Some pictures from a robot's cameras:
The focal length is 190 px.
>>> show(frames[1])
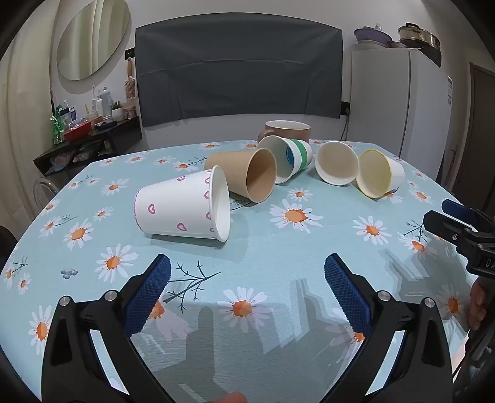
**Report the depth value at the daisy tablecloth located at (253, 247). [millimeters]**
About 186 mm

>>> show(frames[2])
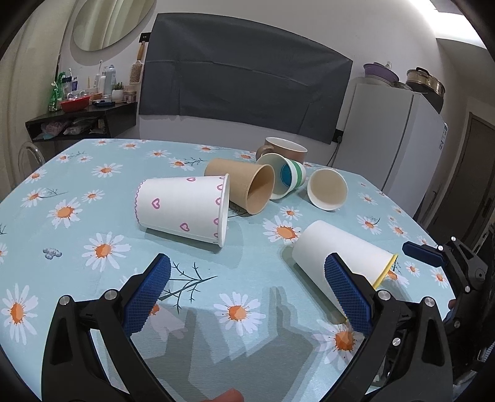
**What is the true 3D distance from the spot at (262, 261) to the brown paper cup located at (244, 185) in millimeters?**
About 92 mm

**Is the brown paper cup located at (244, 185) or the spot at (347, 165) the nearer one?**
The brown paper cup located at (244, 185)

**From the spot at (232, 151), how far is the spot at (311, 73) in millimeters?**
About 789 mm

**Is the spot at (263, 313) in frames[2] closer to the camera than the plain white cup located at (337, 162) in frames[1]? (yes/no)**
Yes

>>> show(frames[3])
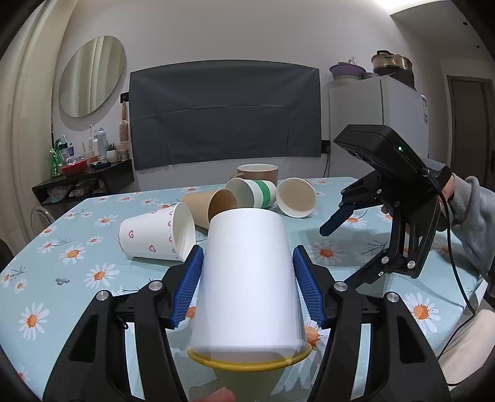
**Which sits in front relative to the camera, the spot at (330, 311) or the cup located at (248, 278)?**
The spot at (330, 311)

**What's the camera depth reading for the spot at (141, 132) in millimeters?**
About 916 mm

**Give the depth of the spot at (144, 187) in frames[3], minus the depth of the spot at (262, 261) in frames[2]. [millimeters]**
830 mm

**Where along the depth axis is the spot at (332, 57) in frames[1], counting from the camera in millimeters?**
About 789 mm

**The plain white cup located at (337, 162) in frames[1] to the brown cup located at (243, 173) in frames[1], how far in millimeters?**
About 176 mm

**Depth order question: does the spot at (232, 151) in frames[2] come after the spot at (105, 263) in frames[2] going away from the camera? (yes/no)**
Yes

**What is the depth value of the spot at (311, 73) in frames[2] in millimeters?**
About 856 mm

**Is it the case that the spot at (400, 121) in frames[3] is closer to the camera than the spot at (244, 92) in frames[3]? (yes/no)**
Yes

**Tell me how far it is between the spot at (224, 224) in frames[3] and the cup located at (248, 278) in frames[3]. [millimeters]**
About 37 mm

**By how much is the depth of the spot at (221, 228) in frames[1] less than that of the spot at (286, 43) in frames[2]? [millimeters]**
543 mm

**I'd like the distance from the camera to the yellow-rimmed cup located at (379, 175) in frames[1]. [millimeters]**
About 244 mm

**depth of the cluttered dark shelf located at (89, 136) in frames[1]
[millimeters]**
About 612 mm

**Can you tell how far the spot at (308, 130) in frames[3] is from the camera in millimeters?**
About 1090 mm

